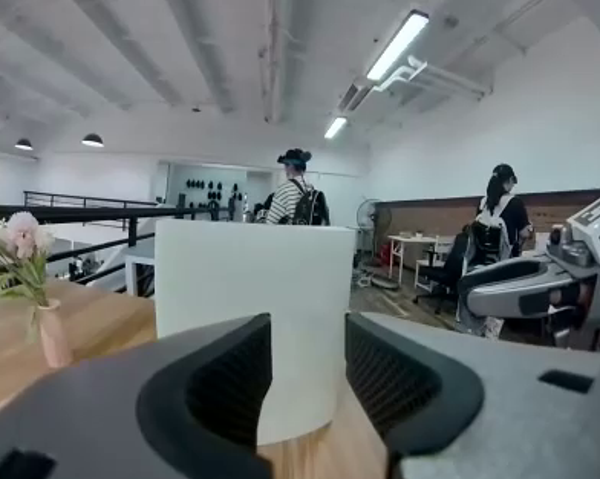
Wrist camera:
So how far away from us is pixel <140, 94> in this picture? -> around 429 centimeters
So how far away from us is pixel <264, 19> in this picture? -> around 220 centimeters
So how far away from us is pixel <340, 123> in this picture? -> around 404 centimeters
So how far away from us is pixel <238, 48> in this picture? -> around 288 centimeters
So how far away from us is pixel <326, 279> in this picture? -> around 30 centimeters
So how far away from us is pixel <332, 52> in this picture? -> around 273 centimeters
